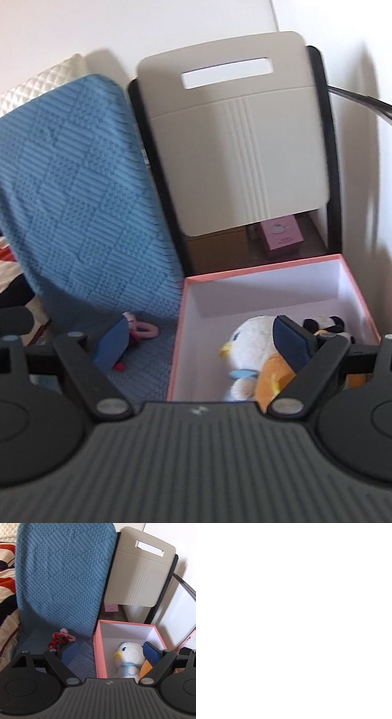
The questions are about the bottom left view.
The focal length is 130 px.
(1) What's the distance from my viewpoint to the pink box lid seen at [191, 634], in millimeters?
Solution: 499 mm from the camera.
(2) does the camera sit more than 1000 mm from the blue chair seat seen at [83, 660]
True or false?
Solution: False
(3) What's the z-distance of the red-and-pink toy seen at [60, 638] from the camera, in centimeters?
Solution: The red-and-pink toy seen at [60, 638] sits about 53.2 cm away.
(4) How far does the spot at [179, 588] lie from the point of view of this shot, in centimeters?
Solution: Somewhere near 58.7 cm.
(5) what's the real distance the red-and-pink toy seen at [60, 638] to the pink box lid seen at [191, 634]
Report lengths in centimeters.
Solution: About 62.7 cm, straight-line.
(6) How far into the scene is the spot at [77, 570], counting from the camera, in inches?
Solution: Somewhere near 16.9 in.
